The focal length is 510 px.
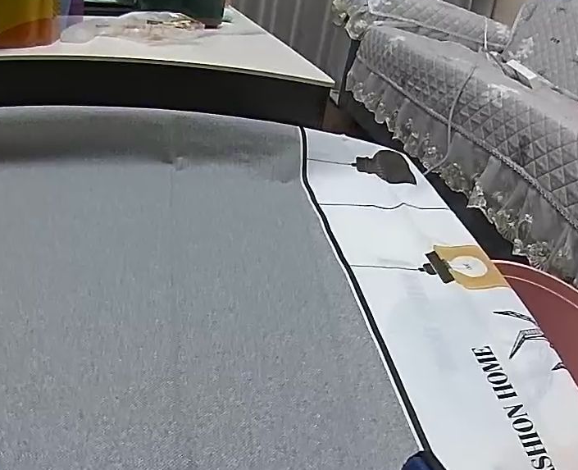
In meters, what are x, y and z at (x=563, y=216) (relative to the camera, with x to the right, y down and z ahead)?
(0.488, -0.049, 0.801)

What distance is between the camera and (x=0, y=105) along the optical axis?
0.427 meters

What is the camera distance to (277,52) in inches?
24.52

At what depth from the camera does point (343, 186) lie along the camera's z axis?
48.9 cm

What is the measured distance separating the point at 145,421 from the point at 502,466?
19.0 cm

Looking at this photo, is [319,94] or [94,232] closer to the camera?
[94,232]

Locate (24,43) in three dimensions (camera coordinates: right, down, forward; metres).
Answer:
(-0.258, -0.207, 0.442)

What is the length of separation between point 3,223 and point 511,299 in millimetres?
391

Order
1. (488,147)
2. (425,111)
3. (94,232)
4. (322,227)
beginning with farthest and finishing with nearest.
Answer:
(425,111) > (488,147) > (322,227) > (94,232)

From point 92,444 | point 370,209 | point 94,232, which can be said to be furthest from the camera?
point 370,209

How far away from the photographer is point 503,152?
0.981 metres

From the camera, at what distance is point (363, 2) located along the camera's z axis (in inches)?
68.65

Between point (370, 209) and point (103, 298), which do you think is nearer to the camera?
point (103, 298)

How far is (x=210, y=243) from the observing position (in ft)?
1.194

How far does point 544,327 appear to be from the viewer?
21.96 inches

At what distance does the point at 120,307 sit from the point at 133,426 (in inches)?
3.56

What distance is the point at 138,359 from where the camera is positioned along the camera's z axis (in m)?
0.249

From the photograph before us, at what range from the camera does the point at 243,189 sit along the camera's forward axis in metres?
0.449

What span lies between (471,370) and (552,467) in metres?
0.083

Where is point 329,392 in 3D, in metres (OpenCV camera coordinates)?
(0.023, 0.083, 0.261)

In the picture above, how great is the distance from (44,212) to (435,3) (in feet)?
6.183

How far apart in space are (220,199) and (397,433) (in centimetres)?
25.1

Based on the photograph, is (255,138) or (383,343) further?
(255,138)
